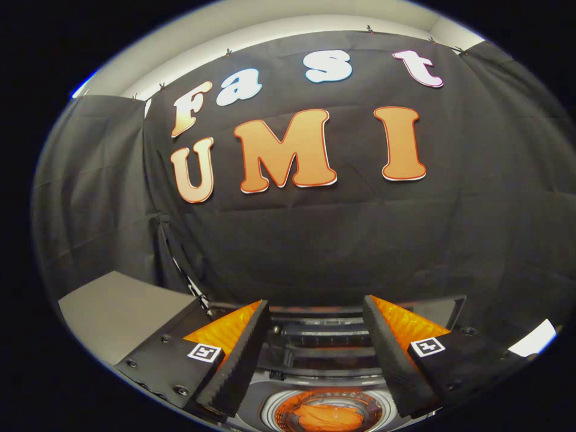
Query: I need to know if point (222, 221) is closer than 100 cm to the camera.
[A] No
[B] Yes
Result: B
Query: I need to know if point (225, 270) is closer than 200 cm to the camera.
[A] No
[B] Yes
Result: B
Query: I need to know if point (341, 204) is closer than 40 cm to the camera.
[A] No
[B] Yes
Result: A
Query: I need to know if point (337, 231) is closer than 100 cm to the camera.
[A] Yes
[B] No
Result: A
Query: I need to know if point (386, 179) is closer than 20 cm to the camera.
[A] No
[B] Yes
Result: A
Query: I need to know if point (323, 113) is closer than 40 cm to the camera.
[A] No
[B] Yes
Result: A
